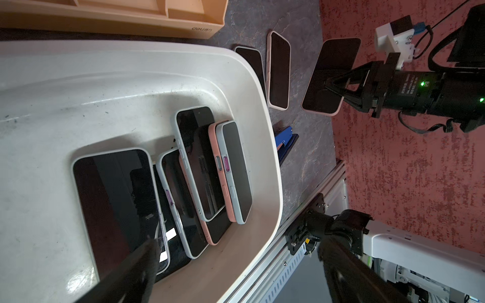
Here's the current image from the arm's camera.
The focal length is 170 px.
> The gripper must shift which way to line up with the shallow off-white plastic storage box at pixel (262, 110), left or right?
The answer is right.
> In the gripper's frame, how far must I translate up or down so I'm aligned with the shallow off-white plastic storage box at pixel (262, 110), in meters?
Shift 0.021 m up.
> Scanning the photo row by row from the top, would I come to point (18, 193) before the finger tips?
Yes.
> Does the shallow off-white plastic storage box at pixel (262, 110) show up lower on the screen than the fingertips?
No.
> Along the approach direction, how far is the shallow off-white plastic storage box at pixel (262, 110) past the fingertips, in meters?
About 0.198 m.
